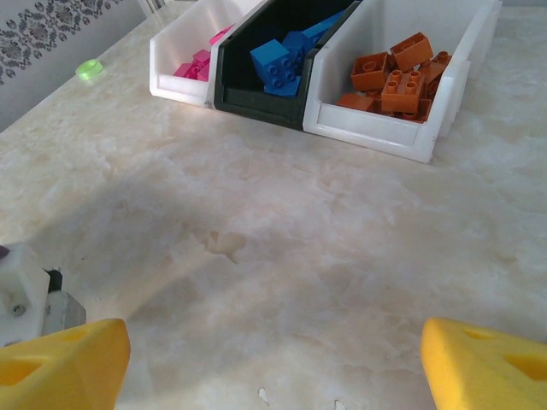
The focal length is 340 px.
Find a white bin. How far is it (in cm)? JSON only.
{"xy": [458, 27], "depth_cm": 33.4}
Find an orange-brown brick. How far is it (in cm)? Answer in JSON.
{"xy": [403, 90], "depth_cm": 29.8}
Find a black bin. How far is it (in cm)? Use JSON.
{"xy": [240, 94], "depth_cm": 36.5}
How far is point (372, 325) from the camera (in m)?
0.23
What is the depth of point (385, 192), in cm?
29.4
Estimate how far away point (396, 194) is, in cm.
29.0
